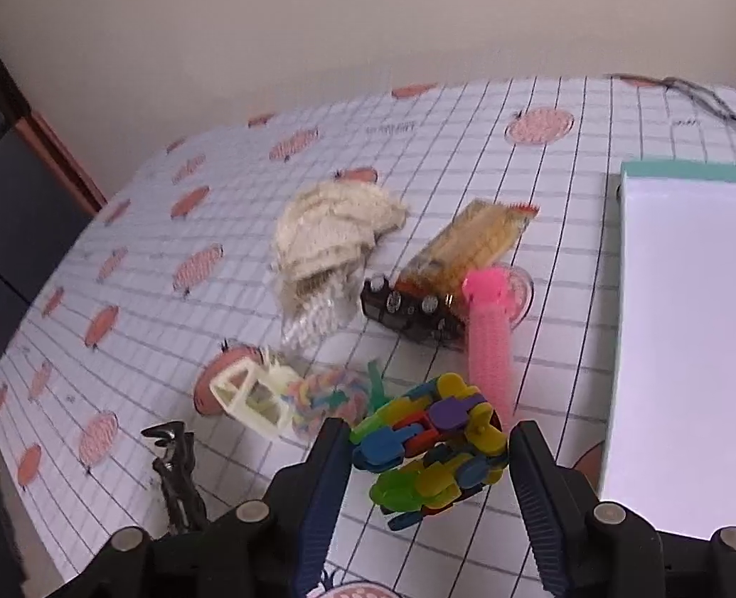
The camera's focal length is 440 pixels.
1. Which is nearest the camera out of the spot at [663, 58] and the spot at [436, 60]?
the spot at [663, 58]
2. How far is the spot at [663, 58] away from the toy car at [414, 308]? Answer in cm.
approx. 45.3 cm
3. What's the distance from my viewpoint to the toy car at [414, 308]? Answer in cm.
approx. 25.3 cm
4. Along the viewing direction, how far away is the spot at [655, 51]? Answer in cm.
approx. 37.7 cm
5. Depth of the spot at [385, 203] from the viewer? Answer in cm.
approx. 31.1 cm
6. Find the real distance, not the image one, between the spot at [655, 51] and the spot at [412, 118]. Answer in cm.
approx. 31.3 cm
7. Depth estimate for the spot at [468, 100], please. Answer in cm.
approx. 44.9 cm
